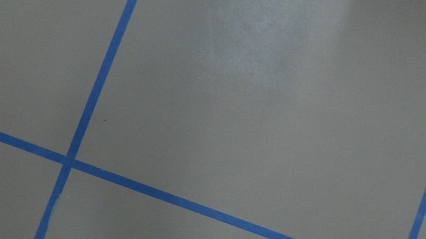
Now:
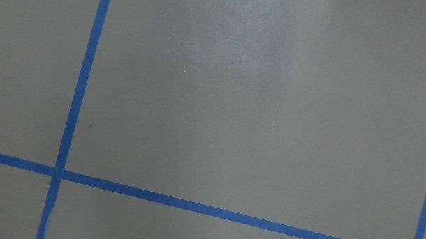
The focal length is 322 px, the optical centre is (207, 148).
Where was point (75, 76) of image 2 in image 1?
[95, 72]
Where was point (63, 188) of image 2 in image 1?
[72, 177]
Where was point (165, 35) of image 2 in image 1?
[183, 42]
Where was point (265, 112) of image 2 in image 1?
[270, 124]
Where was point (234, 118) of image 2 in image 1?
[241, 127]
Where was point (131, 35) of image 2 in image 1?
[152, 40]
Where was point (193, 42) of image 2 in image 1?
[208, 52]
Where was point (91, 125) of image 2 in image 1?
[104, 120]
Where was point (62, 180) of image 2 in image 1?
[72, 168]
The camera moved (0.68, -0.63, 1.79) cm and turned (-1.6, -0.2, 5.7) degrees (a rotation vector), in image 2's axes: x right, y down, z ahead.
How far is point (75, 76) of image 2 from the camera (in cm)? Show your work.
Match in image 1: (95, 72)
Lens distortion: small
Corrected for the turn = (95, 72) rotated by (1.6, 0.2, -5.7) degrees = (88, 74)
Shift in x = 88 - 75 = 13 px
Pixels from centre = 88 - 207 = -119 px
Depth = (focal length * move right - pixels from centre * move ahead) / shift = (322 * 0.68 - (-119) * 1.79) / 13 = (218.96 - (-213.01)) / 13 = 431.97 / 13 = 33.2 cm
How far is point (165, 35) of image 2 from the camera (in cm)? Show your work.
Match in image 1: (183, 42)
Lens distortion: small
Corrected for the turn = (183, 42) rotated by (1.6, 0.2, -5.7) degrees = (173, 35)
Shift in x = 173 - 165 = 8 px, too small to triangulate
Depth by eye ~ 34.4 cm
